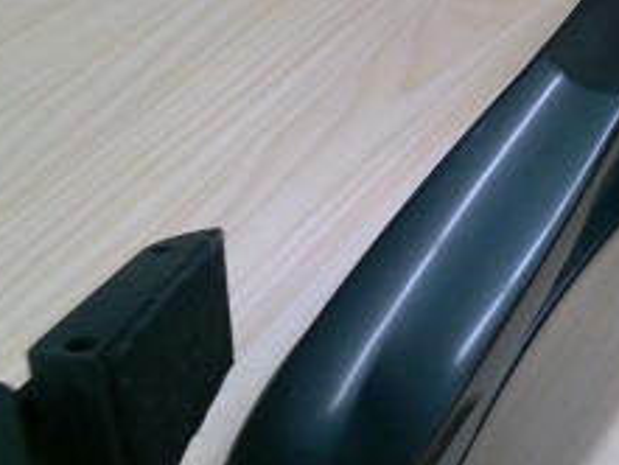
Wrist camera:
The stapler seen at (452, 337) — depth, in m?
It's roughly 0.121 m from the lens.
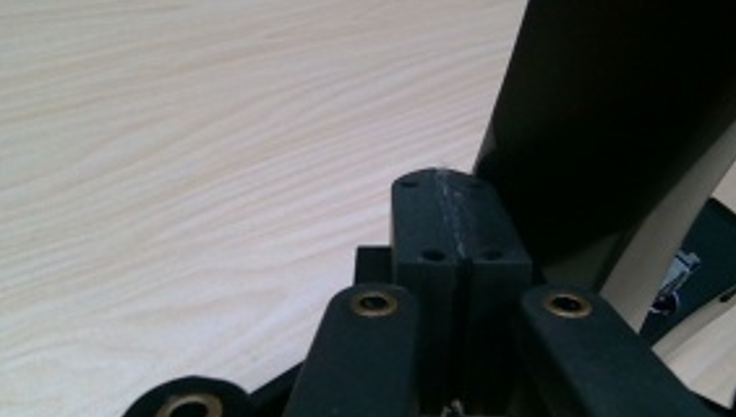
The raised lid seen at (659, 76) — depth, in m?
It's roughly 0.078 m from the lens.
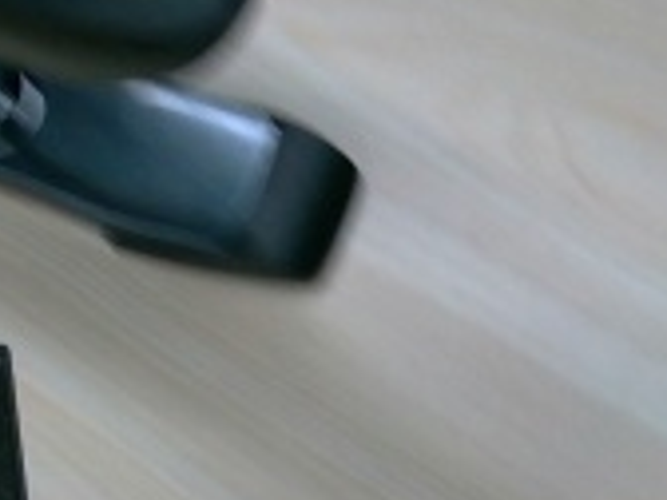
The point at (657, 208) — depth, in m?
It's roughly 0.239 m from the lens.
